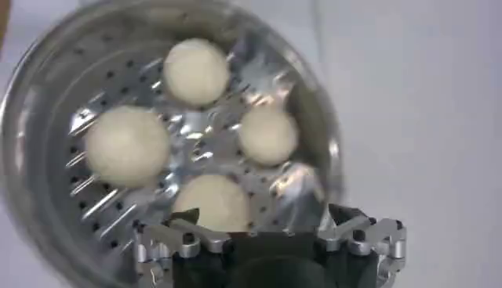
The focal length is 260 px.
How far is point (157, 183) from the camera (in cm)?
26.2
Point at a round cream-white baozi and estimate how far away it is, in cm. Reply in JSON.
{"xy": [126, 141], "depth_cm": 22.0}
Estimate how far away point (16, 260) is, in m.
0.313
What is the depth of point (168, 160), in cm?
27.3
